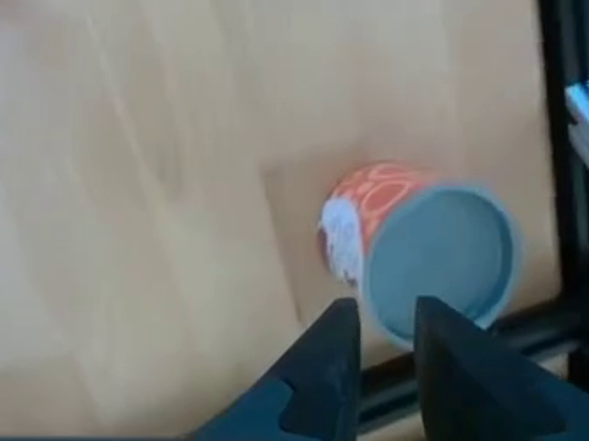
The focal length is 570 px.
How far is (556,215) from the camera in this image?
0.284 m

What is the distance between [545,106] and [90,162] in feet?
0.676

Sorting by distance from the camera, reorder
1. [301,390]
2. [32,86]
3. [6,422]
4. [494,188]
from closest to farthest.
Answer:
[301,390] < [32,86] < [6,422] < [494,188]

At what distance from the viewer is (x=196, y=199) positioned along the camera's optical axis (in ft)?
0.766

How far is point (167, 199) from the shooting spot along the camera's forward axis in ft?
0.756

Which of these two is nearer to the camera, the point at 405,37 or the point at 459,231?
the point at 459,231

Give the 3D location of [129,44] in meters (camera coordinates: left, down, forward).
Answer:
(0.060, -0.065, 0.212)

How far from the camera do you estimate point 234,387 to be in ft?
0.851

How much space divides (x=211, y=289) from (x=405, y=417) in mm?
110

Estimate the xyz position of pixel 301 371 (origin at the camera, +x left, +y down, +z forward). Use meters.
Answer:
(-0.001, 0.019, 0.073)

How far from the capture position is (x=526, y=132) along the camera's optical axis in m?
0.268

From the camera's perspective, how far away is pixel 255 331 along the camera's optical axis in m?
0.256

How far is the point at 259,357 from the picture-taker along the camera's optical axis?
259 mm

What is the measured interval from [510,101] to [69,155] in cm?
19.4

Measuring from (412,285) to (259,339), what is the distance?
0.080 m

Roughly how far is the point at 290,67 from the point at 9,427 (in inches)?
7.30

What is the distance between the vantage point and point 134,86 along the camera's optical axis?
21.7 centimetres

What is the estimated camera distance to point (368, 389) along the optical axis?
26.0 centimetres

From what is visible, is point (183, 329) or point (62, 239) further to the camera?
point (183, 329)

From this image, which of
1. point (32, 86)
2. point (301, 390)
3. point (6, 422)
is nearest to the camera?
point (301, 390)

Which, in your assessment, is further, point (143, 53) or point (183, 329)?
point (183, 329)

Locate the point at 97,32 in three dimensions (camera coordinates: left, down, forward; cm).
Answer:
(7.1, -6.8, 20.9)

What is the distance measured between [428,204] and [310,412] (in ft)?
0.499
